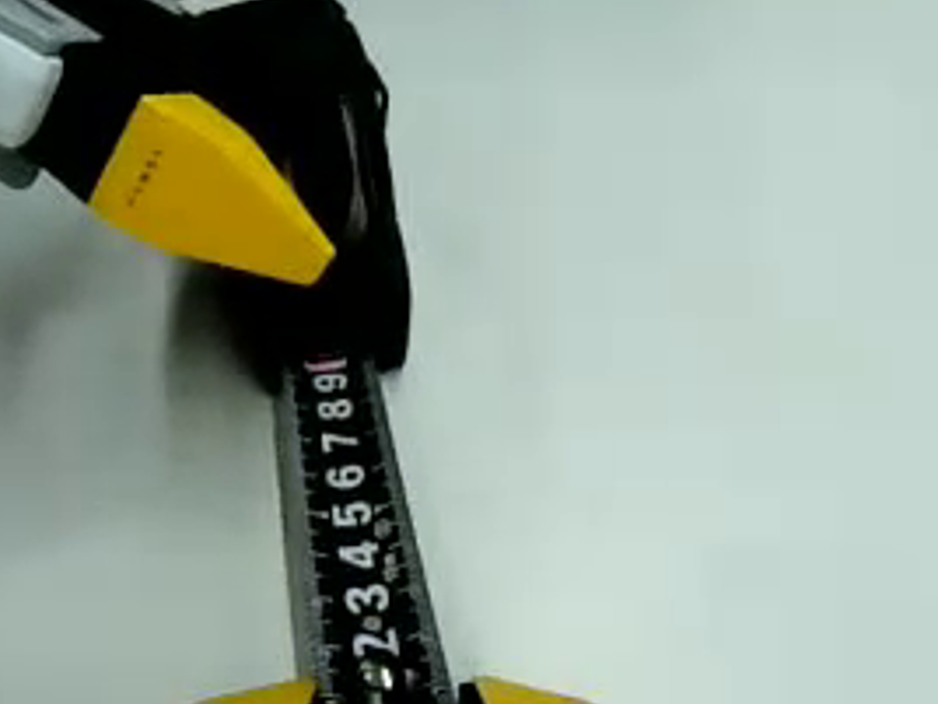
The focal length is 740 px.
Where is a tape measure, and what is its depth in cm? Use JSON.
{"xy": [369, 646], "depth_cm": 11.7}
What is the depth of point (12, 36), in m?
0.124
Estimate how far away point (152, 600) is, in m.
0.151
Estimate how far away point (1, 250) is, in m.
0.277
